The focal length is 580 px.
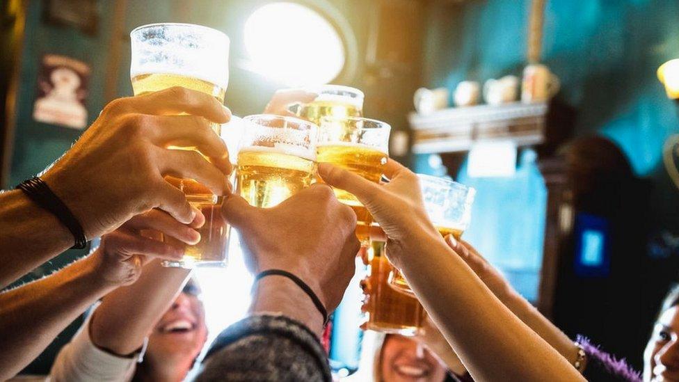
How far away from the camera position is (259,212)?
3.16ft

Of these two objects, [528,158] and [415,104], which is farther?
[415,104]

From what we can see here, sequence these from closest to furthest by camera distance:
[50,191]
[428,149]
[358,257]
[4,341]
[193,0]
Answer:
[50,191] < [4,341] < [358,257] < [193,0] < [428,149]

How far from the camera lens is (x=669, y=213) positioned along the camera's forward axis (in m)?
4.74

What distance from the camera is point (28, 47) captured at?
481cm

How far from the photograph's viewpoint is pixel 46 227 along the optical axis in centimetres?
92

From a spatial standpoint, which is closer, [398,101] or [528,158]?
[528,158]

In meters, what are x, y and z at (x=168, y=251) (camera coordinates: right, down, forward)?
(-0.34, 0.12, 1.14)

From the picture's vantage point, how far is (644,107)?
504 centimetres

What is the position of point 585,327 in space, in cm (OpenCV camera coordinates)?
(204, 113, 480)

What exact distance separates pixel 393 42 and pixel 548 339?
223 inches

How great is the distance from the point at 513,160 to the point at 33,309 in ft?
17.5

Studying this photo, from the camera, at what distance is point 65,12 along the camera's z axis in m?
4.89

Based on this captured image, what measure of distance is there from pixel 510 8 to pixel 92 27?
14.2ft

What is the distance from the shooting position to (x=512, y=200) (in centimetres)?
594

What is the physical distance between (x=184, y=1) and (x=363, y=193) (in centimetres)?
504

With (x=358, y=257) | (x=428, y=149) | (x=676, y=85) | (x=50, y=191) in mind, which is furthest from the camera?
(x=428, y=149)

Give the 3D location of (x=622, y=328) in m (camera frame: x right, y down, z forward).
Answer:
(2.34, 1.14, 4.77)

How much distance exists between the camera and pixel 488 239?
602 centimetres

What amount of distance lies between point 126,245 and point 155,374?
1.57 metres

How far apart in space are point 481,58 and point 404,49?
2.97 feet

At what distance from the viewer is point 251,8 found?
573 cm

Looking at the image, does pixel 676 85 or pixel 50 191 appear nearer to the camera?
pixel 50 191
